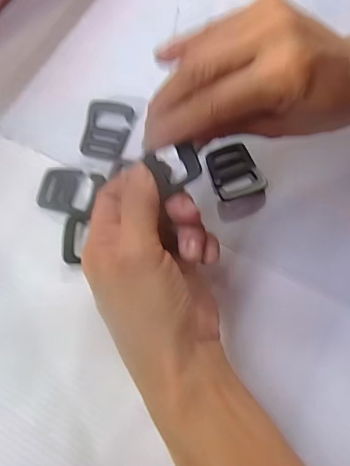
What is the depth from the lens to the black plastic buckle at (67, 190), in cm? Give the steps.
Edges: (41, 183), (95, 197)
Actual size across the line of sight ≈ 3.8 cm
Size in pixels = sqrt((95 - 41)^2 + (197 - 183)^2) = 56 px
Focal length ≈ 440 px
Distance from the camera = focal length * actual size / size in pixels = 440 * 3.8 / 56 = 29.9 cm
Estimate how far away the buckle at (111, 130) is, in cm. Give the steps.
Edges: (114, 100), (101, 159)
Actual size across the line of sight ≈ 4.3 cm
Size in pixels = sqrt((114 - 101)^2 + (159 - 100)^2) = 60 px
Distance from the camera = focal length * actual size / size in pixels = 440 * 4.3 / 60 = 31.5 cm
